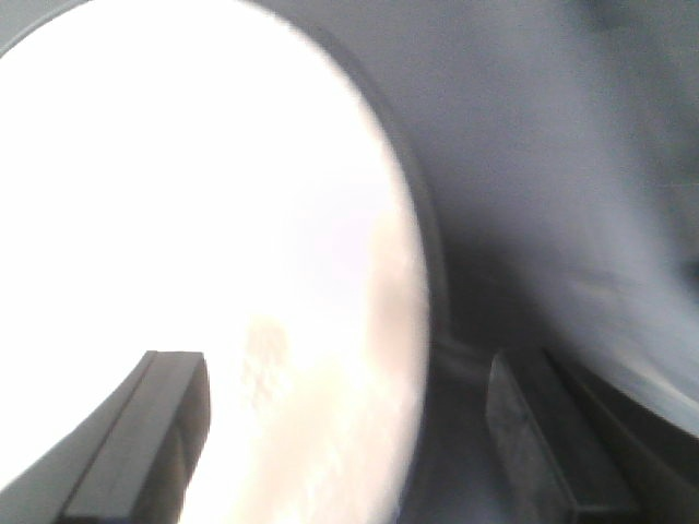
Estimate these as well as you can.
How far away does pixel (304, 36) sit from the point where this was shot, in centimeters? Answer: Roughly 19.6 centimeters.
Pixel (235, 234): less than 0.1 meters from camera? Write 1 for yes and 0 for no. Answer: 0
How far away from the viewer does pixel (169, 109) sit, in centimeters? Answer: The depth is 18.1 centimeters.
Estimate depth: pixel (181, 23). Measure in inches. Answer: Depth: 6.9 inches.
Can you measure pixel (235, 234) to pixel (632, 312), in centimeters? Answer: I'd say 12.2 centimeters.
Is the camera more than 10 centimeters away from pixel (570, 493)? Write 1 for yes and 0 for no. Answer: 0
